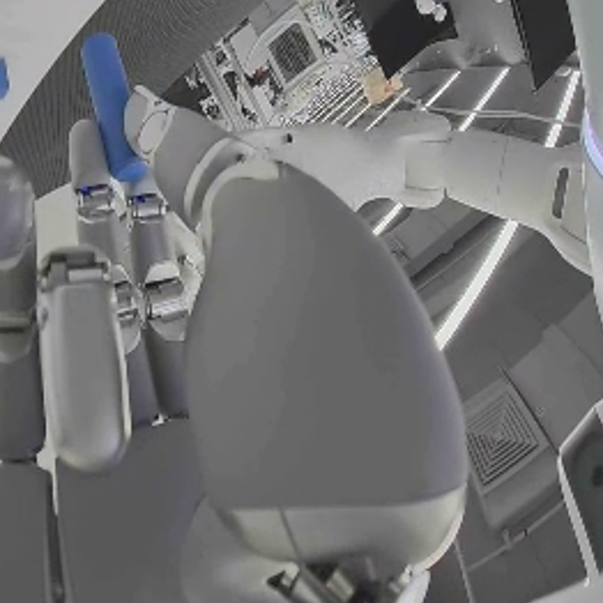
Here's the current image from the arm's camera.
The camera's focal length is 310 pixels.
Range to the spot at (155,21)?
25.6 cm
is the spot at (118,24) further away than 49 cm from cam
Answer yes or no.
no
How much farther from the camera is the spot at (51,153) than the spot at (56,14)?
20.3 cm
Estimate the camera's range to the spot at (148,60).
33.4 cm
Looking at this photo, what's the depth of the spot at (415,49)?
281.0 cm
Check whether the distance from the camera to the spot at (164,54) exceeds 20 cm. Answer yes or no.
yes
